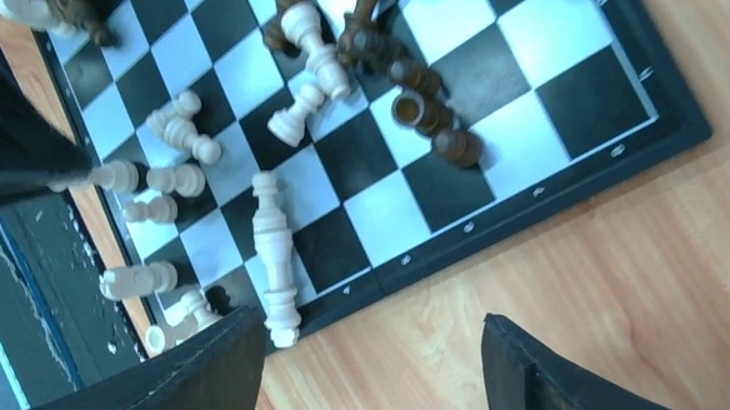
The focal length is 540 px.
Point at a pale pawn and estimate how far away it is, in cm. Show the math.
Position in the image: (289, 119)
Edge pixels: (278, 138), (318, 85)
Apparent span = sqrt((318 - 278)^2 + (138 - 85)^2) = 66 px
True span ≈ 2.9 cm
Distance from the camera = focal length * true span / apparent span = 540 * 2.9 / 66 = 23.7 cm
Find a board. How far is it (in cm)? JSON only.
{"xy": [550, 59], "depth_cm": 20.4}
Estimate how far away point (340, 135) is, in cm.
24.2
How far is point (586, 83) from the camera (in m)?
0.20
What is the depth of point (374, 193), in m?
0.24
